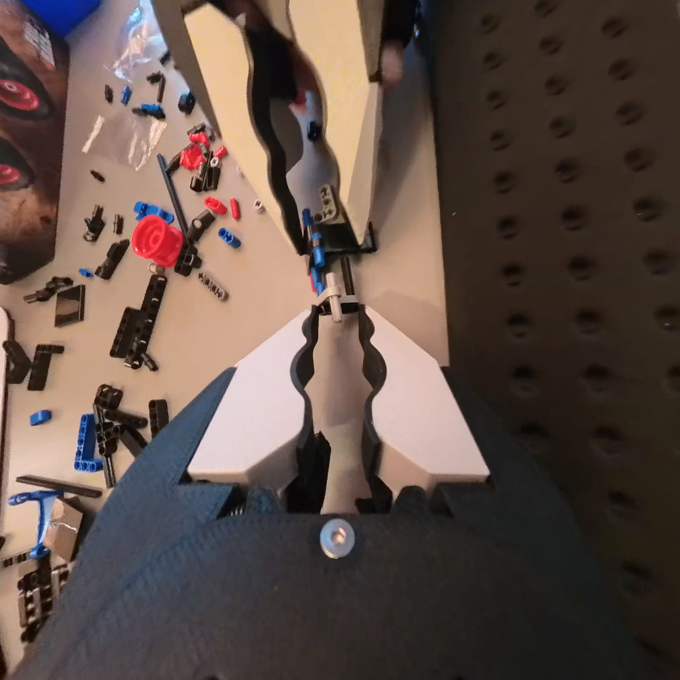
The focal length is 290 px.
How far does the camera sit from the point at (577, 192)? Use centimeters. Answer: Roughly 12 centimeters.
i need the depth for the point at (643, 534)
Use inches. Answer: Approximately 4 inches.
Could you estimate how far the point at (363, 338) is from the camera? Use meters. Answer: Roughly 0.12 meters from the viewpoint.
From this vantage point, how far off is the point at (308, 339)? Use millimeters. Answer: Close to 108 millimeters.
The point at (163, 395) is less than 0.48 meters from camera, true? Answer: yep
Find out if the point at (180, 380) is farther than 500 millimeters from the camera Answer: nope
